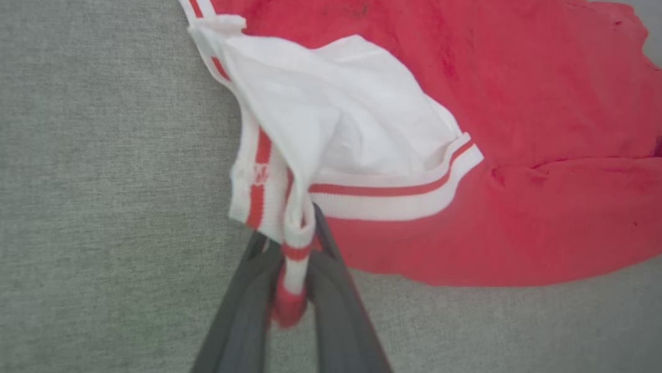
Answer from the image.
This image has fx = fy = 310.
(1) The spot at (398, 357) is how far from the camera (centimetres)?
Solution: 16 centimetres
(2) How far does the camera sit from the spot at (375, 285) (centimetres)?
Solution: 16 centimetres
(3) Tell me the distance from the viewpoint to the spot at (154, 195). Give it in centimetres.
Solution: 13 centimetres
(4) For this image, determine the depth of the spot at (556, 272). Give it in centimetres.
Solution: 20 centimetres
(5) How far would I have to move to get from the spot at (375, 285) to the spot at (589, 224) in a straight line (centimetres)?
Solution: 16 centimetres
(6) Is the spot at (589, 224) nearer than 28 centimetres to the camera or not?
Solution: yes
